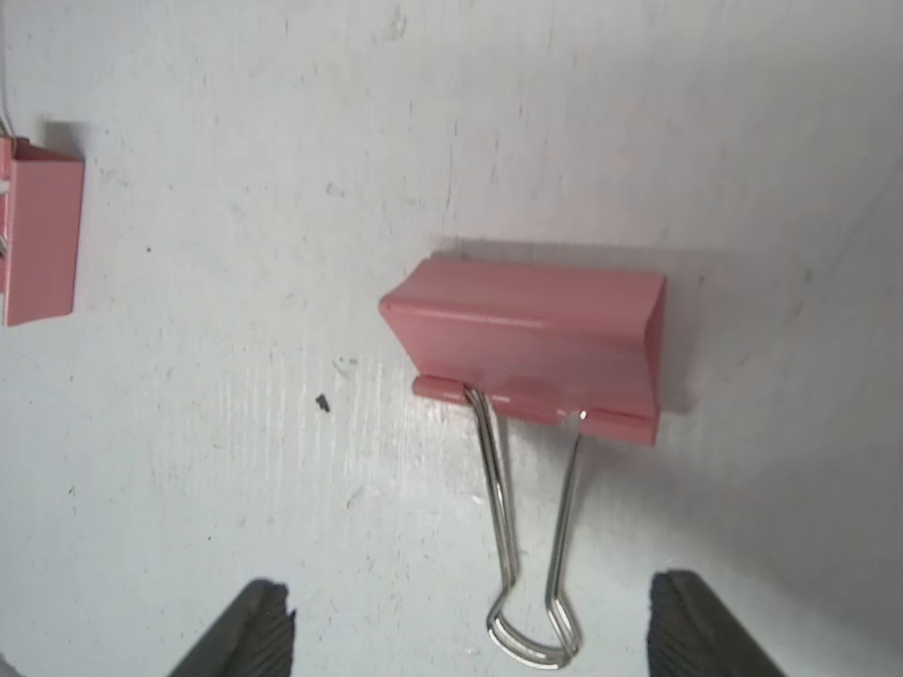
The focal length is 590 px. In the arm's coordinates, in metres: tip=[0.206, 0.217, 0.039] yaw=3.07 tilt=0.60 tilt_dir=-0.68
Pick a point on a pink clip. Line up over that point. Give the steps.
Pink clip: pixel (531, 337)
Where the gripper would land: (516, 498)
Gap right in the picture ≈ 0.007 m
Gap up in the picture ≈ 0.038 m
Picture right, in the arm's axes = (cos(yaw), sin(yaw)) = (cos(3.07), sin(3.07)) = (-0.997, 0.072)
Picture up, in the arm's axes = (-sin(yaw), cos(yaw)) = (-0.072, -0.997)
Move = gap right × picture right + gap up × picture up = 0.007 × (-0.997, 0.072) + 0.038 × (-0.072, -0.997) = (-0.010, -0.037) m
New position = tip + move = (0.206, 0.217) + (-0.010, -0.037) = (0.196, 0.180) m
Distance to move = √((-0.010)² + (-0.037)²) = 0.038 m
Lined up to begin with (within 0.02 m)? 0.038 ≥ 0.02, so no
